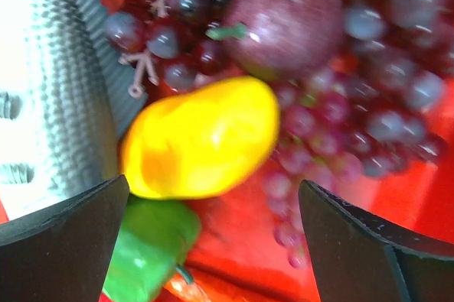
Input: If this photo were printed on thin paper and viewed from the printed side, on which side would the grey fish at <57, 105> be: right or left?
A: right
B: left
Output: B: left
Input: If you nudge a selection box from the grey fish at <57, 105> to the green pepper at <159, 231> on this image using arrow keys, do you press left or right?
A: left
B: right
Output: B: right
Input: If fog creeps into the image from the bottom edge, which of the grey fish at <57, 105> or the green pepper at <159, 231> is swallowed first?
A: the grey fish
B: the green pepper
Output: B: the green pepper
